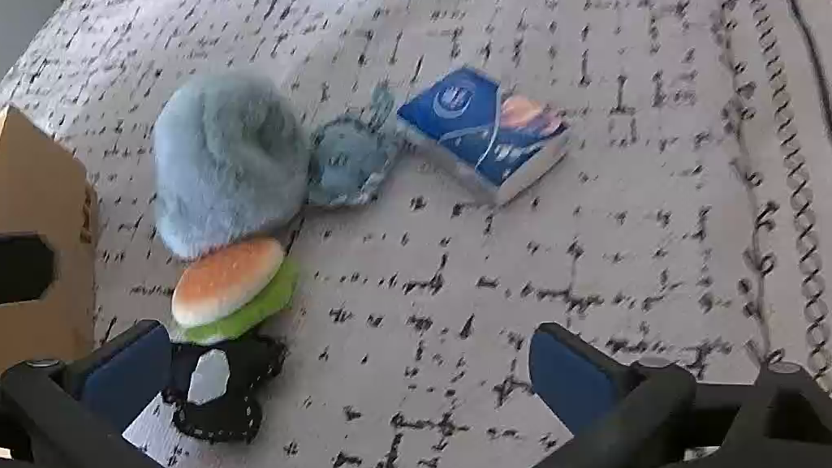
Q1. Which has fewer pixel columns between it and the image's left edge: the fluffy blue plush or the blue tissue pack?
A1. the fluffy blue plush

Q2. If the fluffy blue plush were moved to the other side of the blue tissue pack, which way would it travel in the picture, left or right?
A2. right

